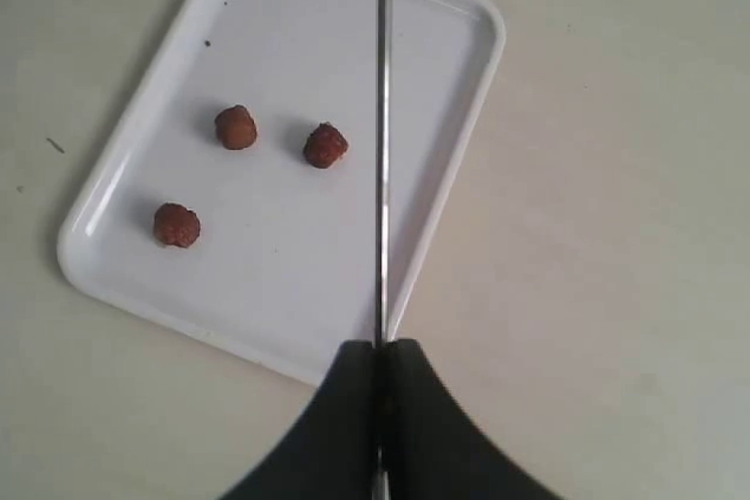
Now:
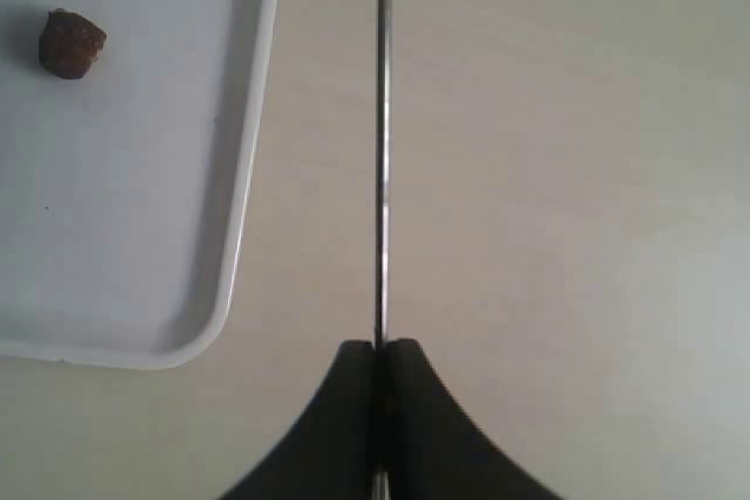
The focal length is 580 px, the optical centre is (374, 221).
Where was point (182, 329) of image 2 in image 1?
hidden
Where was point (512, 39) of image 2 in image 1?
[646, 201]
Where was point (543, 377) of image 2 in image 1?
[639, 491]
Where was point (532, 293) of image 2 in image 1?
[638, 412]
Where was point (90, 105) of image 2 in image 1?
[326, 188]
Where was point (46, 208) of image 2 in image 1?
[279, 251]
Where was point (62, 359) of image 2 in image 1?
[261, 363]
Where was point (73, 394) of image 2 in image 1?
[261, 393]
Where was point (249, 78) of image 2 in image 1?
[440, 190]
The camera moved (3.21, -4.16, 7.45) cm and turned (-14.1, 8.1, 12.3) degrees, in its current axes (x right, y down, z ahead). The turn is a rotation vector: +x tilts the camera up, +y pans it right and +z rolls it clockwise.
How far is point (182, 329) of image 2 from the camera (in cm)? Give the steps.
Match in image 1: hidden, so can't triangulate
Estimated depth: about 25.1 cm
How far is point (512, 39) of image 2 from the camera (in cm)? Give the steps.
Match in image 1: (646, 201)
Lens distortion: small
With the camera's turn undone = (646, 201) rotated by (14.1, -8.1, -12.3) degrees = (537, 10)
Shift in y = 10 - 39 = -29 px
Pixels from centre = 10 - 221 = -211 px
Depth = (focal length * move down - pixels from centre * move ahead) / shift = (580 * (-4.16) - (-211) * 7.45) / (-29) = (-2412.8 - (-1571.95)) / (-29) = -840.85 / (-29) = 29.0 cm
